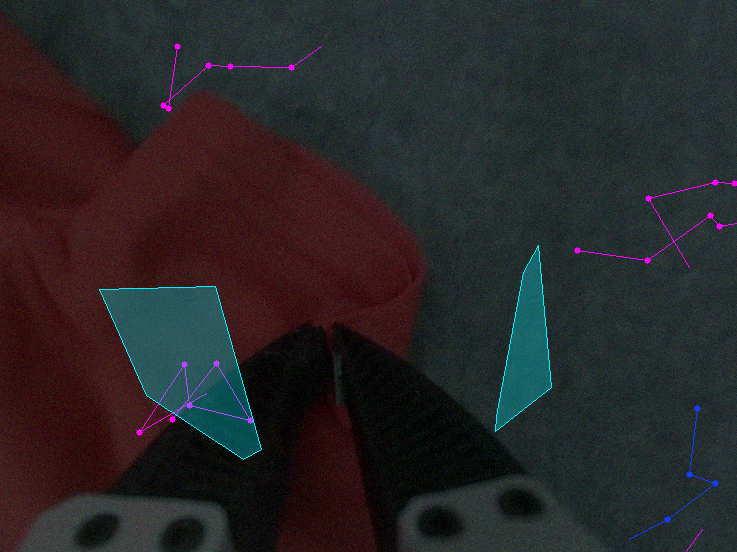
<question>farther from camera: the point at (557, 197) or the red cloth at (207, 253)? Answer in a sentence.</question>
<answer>Of the point at (557, 197) and the red cloth at (207, 253), the more remote from the camera is the point at (557, 197).</answer>
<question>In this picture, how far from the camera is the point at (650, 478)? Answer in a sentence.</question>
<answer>From the look of it, the point at (650, 478) is 17.1 cm from the camera.</answer>
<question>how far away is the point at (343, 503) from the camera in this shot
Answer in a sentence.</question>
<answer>Measured from the camera, the point at (343, 503) is 13.4 cm away.</answer>
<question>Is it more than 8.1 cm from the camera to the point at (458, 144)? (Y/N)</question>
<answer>Y.</answer>
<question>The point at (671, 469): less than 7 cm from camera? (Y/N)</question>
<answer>N.</answer>
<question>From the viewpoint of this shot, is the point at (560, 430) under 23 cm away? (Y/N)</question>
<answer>Y.</answer>
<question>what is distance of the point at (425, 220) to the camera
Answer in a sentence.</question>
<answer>From the look of it, the point at (425, 220) is 15.0 cm from the camera.</answer>
